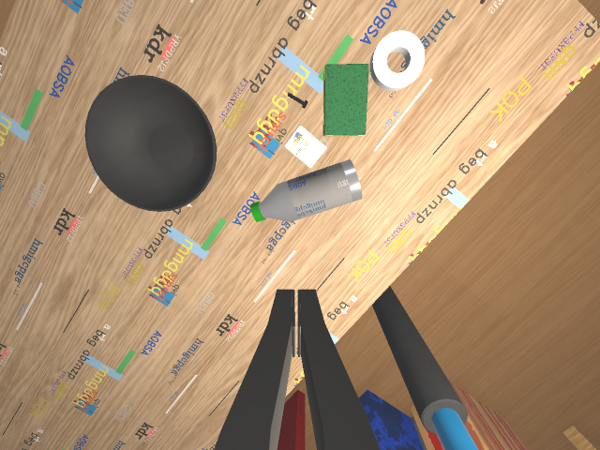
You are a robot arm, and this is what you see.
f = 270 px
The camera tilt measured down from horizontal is 75°.
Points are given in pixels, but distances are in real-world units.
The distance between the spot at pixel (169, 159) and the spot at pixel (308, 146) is 25.9 centimeters.
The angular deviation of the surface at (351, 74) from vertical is 90°.
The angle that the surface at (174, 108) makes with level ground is 40°.
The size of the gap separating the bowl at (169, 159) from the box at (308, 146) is 9.8 centimeters.
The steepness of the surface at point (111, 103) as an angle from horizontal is 68°.
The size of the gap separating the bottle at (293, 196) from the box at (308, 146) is 1.2 centimeters.
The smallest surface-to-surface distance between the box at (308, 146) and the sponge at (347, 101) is 1.7 centimeters.
